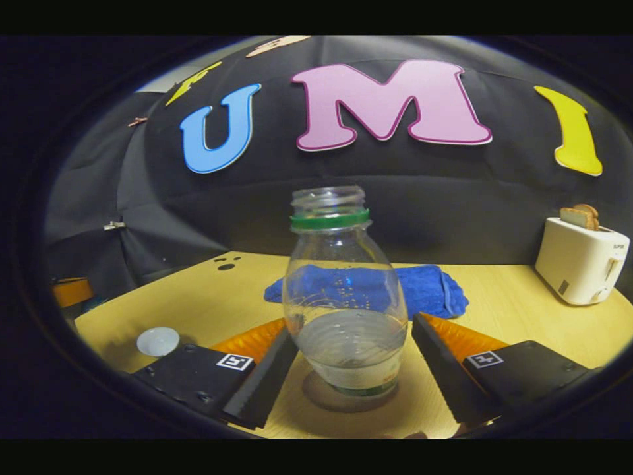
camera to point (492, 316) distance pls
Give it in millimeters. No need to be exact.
197
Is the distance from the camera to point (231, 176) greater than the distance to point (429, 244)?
Yes
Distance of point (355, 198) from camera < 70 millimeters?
No
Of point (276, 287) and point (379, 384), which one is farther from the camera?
point (276, 287)
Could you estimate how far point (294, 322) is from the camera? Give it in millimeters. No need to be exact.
104
